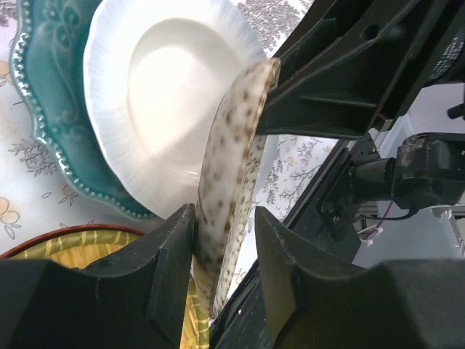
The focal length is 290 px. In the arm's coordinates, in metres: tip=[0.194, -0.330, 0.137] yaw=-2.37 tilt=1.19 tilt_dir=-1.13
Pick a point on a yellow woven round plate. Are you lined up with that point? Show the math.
Yellow woven round plate: at (75, 250)
Spot straight below the gripper: (140, 218)
Error right in the picture ≈ -0.050 m
Error up in the picture ≈ -0.024 m
Picture right, in the arm's axes = (cos(yaw), sin(yaw)) = (cos(-2.37), sin(-2.37)) = (-0.717, -0.697)
Picture up, in the arm's axes = (-sin(yaw), cos(yaw)) = (0.697, -0.717)
Move = error right × picture right + error up × picture up = -0.050 × (-0.717, -0.697) + (-0.024) × (0.697, -0.717) = (0.019, 0.052) m
New position = tip + move = (0.194, -0.330) + (0.019, 0.052) = (0.213, -0.278) m
Length of the move = √(0.019² + 0.052²) = 0.055 m
Lined up (within 0.02 m)? 0.055 ≥ 0.02, so no
